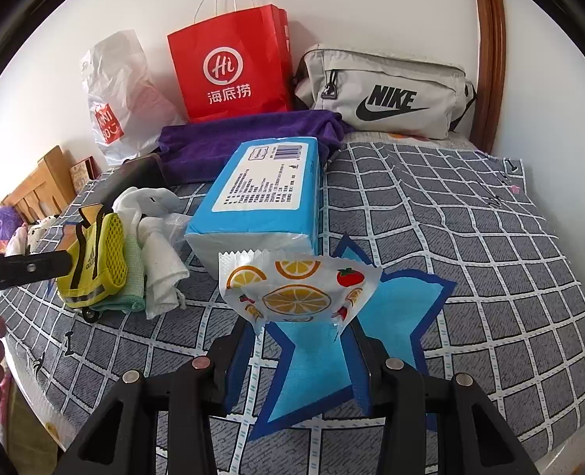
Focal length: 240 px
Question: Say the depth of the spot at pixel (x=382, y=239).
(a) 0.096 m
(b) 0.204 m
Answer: b

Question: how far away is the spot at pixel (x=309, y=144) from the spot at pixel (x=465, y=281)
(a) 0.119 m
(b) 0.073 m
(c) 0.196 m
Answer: c

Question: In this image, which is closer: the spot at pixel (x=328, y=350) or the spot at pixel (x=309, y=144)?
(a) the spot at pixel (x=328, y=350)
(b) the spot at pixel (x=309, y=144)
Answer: a

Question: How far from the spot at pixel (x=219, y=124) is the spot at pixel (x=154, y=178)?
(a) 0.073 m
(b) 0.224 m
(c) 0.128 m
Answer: b

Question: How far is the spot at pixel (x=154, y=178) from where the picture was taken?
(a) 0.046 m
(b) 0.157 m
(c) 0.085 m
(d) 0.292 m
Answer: d

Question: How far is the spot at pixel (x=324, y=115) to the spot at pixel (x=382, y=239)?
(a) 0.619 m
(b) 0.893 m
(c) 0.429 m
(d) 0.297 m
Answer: d

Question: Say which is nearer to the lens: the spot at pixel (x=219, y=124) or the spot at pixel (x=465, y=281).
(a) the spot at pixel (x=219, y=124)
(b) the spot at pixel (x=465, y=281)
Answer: b

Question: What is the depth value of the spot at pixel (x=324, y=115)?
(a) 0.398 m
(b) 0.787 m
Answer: a

